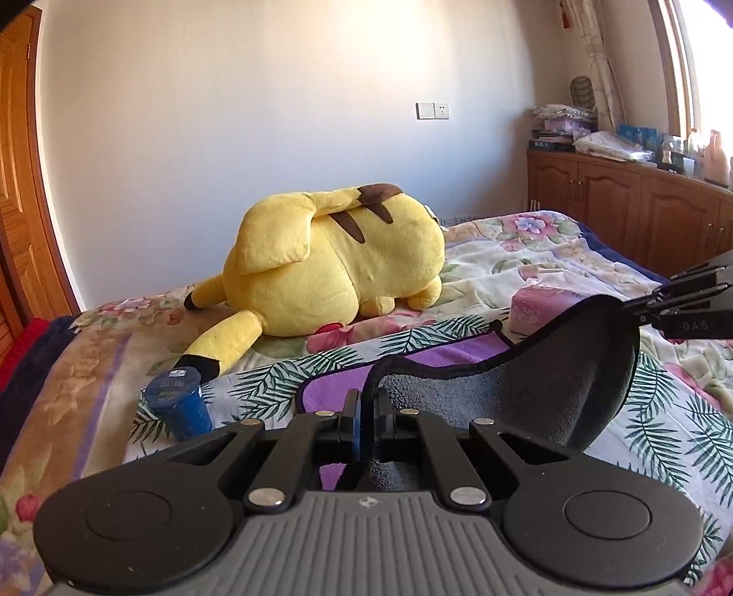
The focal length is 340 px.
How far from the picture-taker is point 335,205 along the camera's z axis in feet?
1.690

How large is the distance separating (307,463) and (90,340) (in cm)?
67.0

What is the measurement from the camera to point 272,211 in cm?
47.0

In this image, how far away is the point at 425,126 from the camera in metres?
1.405

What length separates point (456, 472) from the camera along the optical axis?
6.7 cm

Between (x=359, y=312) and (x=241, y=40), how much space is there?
135.3cm

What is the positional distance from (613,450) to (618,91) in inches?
72.03

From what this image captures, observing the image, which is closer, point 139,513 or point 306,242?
point 139,513

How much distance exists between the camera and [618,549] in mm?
36

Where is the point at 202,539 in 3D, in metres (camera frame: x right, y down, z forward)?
(-0.029, 0.038, 0.044)

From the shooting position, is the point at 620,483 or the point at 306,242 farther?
the point at 306,242

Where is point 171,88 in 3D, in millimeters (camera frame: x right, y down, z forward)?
(-841, -965, 1006)

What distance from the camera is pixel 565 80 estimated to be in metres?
1.410

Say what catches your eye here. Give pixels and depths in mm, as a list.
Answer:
- large yellow plush toy [335,271]: 514 mm
- blue cup [179,404]: 288 mm
- pink tissue pack [545,307]: 406 mm
- grey underside [527,404]: 197 mm
- bed [466,315]: 501 mm

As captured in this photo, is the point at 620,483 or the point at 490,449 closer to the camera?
the point at 620,483

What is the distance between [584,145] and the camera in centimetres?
120.1

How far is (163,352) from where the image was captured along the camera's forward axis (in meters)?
0.501

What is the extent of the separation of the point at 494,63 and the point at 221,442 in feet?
6.385
